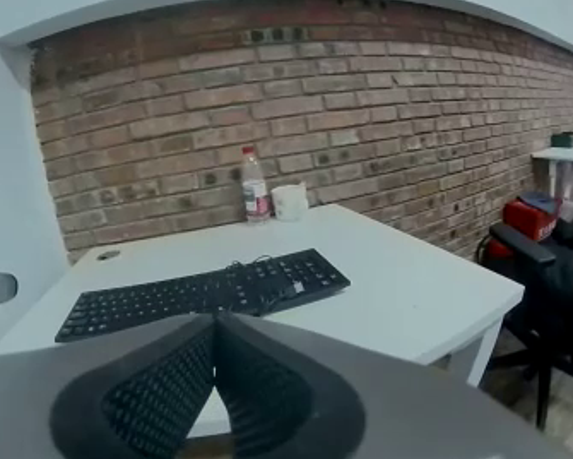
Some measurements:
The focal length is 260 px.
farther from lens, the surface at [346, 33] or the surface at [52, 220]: the surface at [346, 33]
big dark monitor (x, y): not in frame
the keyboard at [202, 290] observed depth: 390 millimeters
